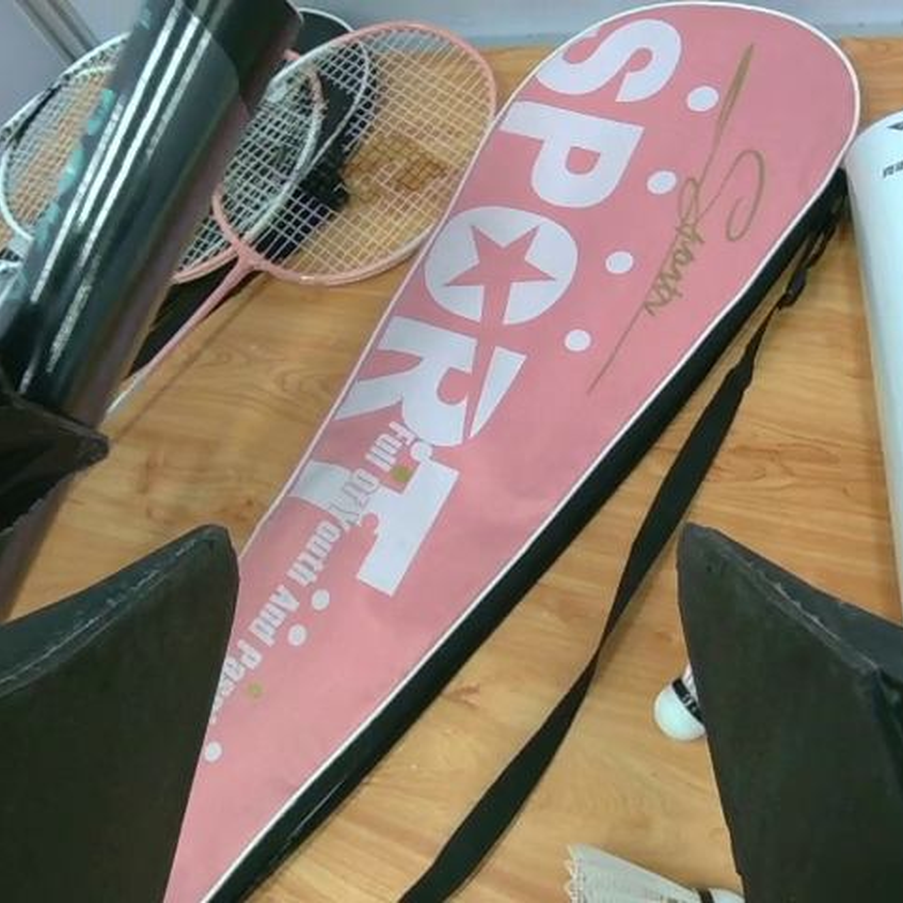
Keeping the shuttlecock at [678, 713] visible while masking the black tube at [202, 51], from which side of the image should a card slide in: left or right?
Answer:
left
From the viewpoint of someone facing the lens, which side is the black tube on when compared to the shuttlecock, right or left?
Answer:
right
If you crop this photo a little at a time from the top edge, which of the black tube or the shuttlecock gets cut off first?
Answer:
the black tube
